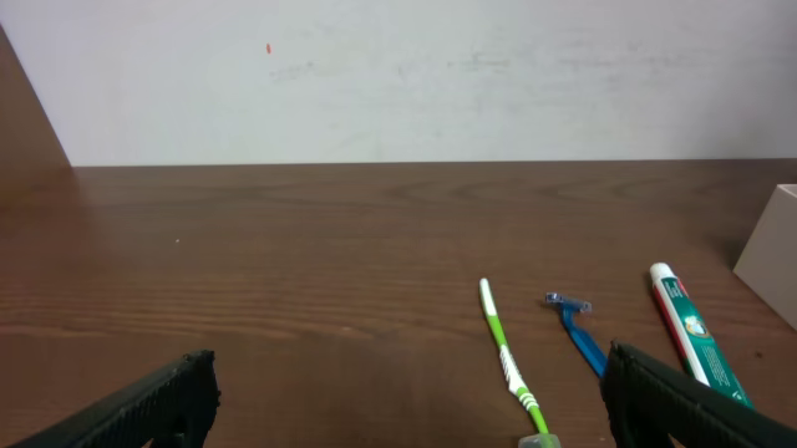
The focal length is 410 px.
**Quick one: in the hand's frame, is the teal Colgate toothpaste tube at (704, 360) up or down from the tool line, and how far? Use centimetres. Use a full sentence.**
The up/down offset of the teal Colgate toothpaste tube at (704, 360) from the tool axis, in gripper coordinates, is 13.3 centimetres down.

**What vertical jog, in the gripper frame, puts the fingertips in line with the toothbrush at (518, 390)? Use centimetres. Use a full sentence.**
The TCP, moving up or down in the end effector's frame to center on the toothbrush at (518, 390), needs to go 14.4 centimetres down.

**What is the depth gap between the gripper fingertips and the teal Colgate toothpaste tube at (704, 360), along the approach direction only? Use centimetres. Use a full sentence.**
The forward offset of the teal Colgate toothpaste tube at (704, 360) from the gripper's fingertips along the approach axis is 13.6 centimetres.

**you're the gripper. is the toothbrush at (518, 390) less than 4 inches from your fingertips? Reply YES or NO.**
NO

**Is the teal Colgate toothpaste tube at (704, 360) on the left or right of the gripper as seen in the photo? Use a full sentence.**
In the photo, the teal Colgate toothpaste tube at (704, 360) is found to the right of the gripper.

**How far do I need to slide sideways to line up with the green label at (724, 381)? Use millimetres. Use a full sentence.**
Compared with the fingertips, the green label at (724, 381) sits off to the side by 213 millimetres right.

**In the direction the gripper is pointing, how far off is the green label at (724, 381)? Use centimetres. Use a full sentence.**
The along-axis distance from the fingertips to the green label at (724, 381) works out to 12.1 centimetres.

